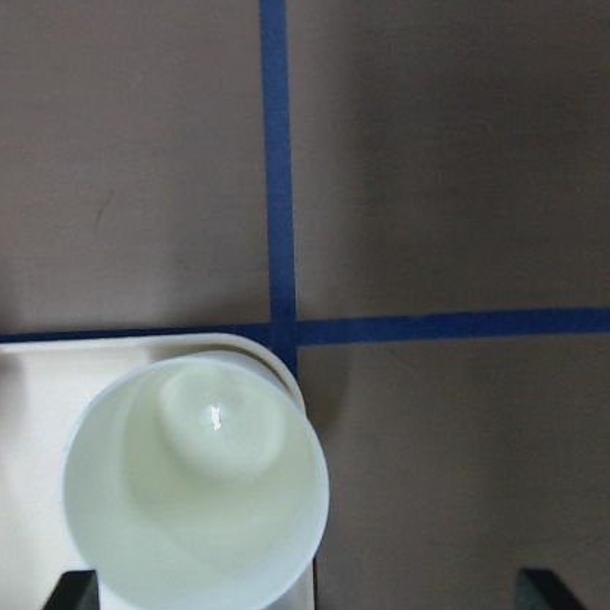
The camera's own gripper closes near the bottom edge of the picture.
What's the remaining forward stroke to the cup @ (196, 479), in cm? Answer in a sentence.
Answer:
Only counting the approach direction, the cup @ (196, 479) is forward of the fingertip plane by 8.4 cm.
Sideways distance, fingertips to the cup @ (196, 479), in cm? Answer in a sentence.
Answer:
Measured sideways from the fingers, the position of the cup @ (196, 479) is 3.6 cm to the left.
